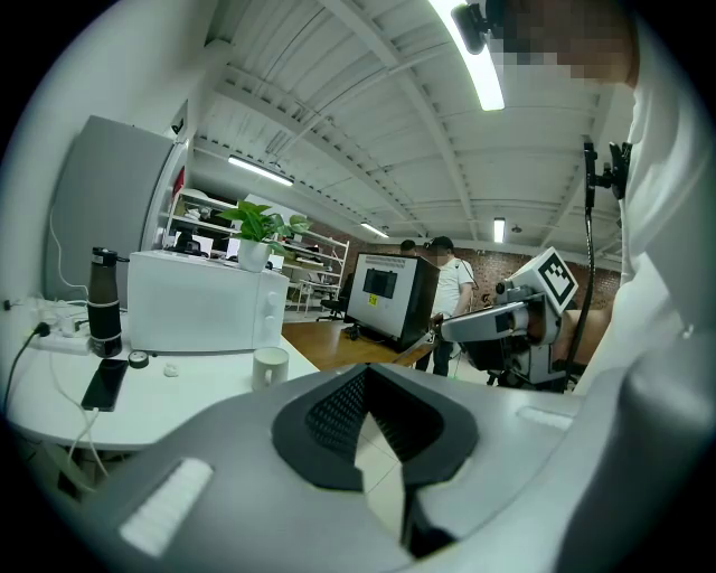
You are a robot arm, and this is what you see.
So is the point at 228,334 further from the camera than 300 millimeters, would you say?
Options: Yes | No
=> Yes
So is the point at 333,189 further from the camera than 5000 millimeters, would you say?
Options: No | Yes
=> No
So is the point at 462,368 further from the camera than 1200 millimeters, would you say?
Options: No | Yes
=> Yes
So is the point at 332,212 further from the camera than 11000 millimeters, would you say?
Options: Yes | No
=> No
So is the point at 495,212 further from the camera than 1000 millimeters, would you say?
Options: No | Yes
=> Yes
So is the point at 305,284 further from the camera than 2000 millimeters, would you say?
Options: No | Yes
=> Yes
